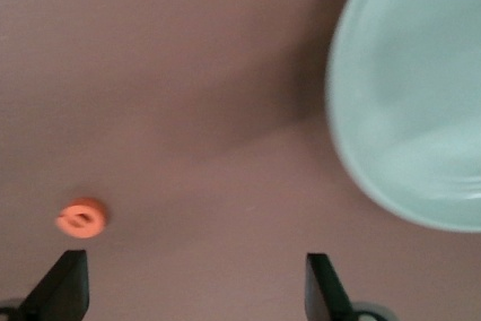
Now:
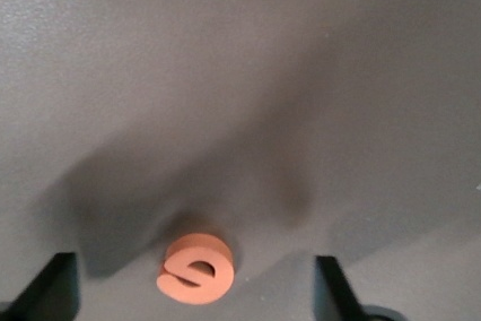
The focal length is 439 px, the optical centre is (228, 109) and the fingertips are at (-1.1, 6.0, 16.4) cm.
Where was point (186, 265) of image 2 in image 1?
[75, 214]
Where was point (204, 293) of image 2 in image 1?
[85, 231]
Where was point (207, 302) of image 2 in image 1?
[86, 237]
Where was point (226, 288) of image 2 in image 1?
[99, 231]
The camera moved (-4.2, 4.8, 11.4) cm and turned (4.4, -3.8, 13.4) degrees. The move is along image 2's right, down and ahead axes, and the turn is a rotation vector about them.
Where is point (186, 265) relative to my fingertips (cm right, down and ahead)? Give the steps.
Same point in image 1: (75, 214)
Lens distortion: small
With the camera's turn undone = (75, 214) rotated by (-4.4, 3.8, -13.4) degrees = (136, 277)
Parallax in x = 136 - 186 = -50 px
Pixels from centre = 136 - 228 = -92 px
Depth = (focal length * move right - pixels from centre * move ahead) / parallax = (439 * (-4.2) - (-92) * 11.4) / (-50) = (-1843.8 - (-1048.8)) / (-50) = -795 / (-50) = 15.9 cm
Right of the camera = (x - centre x) * depth / focal length = (186 - 228) * 15.9 / 439 = -1.5 cm
Down from the camera = (y - centre y) * depth / focal length = (265 - 109) * 15.9 / 439 = 5.7 cm
Offset = (right, down, depth) - fingertips = (-1.5, 5.7, 15.9) - (-1.1, 6.0, 16.4) = (-0.4, -0.3, -0.5) cm
Is that point where the fingertips would close? yes
